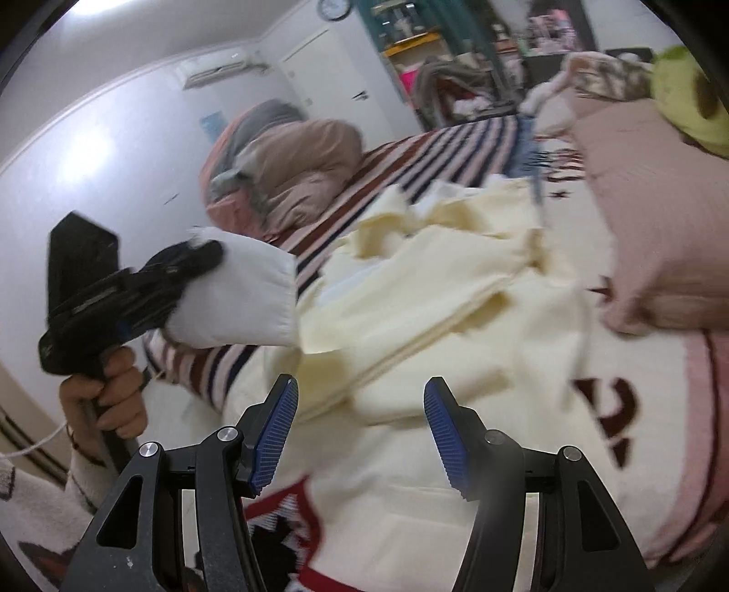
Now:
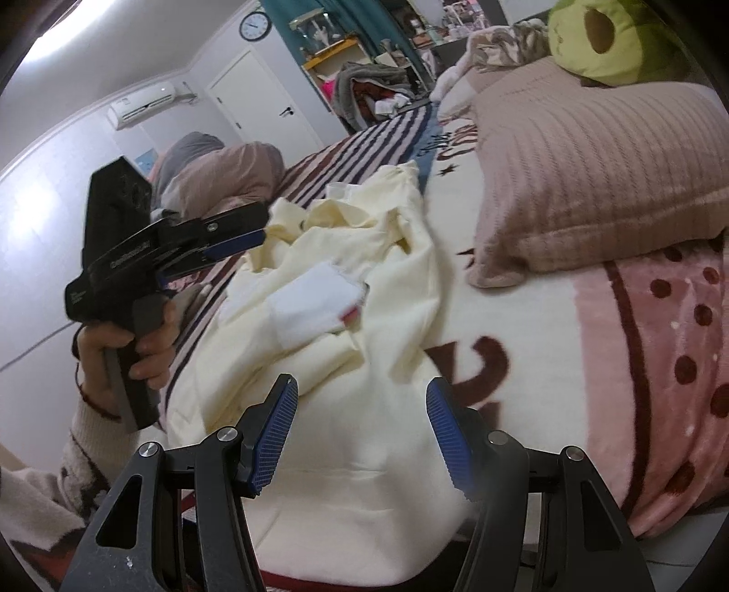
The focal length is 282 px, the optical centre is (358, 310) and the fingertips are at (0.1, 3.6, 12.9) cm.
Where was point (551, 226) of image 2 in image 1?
[681, 290]
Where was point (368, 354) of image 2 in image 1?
[523, 377]
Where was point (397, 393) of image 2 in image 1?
[559, 422]
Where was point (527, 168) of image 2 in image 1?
[670, 232]
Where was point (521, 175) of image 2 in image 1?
[665, 237]
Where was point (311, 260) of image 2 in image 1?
[436, 259]
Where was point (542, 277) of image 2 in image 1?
[660, 332]
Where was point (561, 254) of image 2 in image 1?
[679, 316]
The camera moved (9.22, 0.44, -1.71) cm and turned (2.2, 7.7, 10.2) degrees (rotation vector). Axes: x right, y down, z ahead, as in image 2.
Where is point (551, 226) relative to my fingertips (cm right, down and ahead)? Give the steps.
In image 1: (681, 290)
Lens distortion: too large to triangulate
Depth by eye ~ 14.9 cm
Right of the camera ~ 12.9 cm
Down from the camera ~ -5.6 cm
Offset = (right, down, depth) - fingertips = (12.9, -5.6, 14.9) - (0.1, 3.6, 12.9) = (12.8, -9.2, 2.0) cm
Between the fingers? no
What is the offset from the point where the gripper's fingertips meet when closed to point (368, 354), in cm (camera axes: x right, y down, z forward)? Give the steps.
In image 1: (523, 377)
Lens distortion: too large to triangulate
Depth by eye ~ 19.7 cm
Right of the camera = (x - centre x) * depth / focal length = (368 - 358) * 19.7 / 282 = 0.7 cm
Down from the camera = (y - centre y) * depth / focal length = (354 - 310) * 19.7 / 282 = 3.1 cm
Offset = (right, down, depth) - fingertips = (0.7, 3.1, 19.7) - (0.1, 3.6, 12.9) = (0.6, -0.5, 6.8) cm
Between the fingers? no
